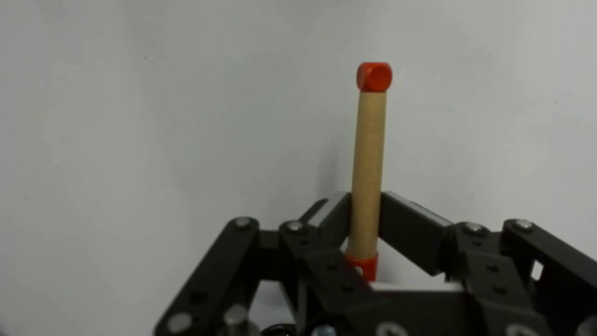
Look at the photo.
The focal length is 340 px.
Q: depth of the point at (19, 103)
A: 22.4 centimetres
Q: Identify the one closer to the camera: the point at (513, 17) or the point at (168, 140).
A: the point at (513, 17)
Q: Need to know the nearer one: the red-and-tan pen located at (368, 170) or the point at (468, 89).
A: the red-and-tan pen located at (368, 170)
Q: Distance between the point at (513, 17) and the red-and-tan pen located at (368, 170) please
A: 10.0 centimetres
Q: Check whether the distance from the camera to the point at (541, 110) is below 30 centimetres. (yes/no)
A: yes
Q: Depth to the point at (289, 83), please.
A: 19.0 centimetres
